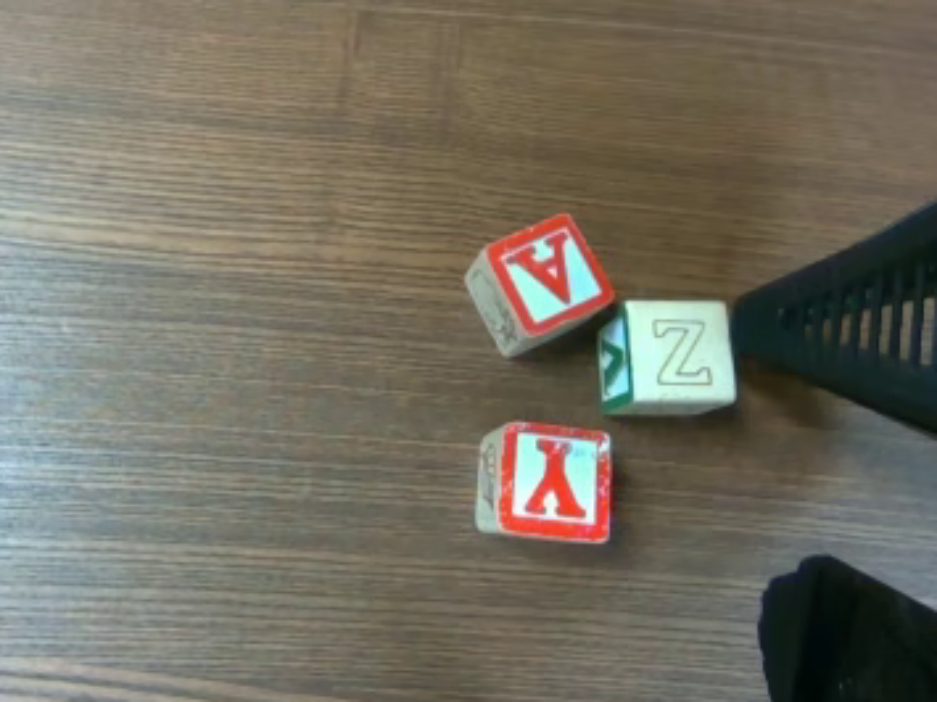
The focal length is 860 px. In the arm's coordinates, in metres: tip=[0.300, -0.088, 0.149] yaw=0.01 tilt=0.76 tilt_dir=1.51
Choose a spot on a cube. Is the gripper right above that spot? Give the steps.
Cube: at (542, 286)
Where the gripper would land: (334, 580)
Error right in the image ≈ 0.056 m
Error up in the image ≈ 0.080 m
Image right, in the arm's axes = (cos(yaw), sin(yaw)) = (cos(0.01), sin(0.01)) = (1.000, 0.010)
Image up, in the arm's axes = (-sin(yaw), cos(yaw)) = (-0.010, 1.000)
Move = error right × image right + error up × image up = 0.056 × (1.000, 0.010) + 0.080 × (-0.010, 1.000) = (0.055, 0.081) m
New position = tip + move = (0.300, -0.088) + (0.055, 0.081) = (0.355, -0.007) m
Distance to move = √(0.055² + 0.081²) = 0.098 m
Lined up (within 0.02 m)? 0.098 ≥ 0.02, so no
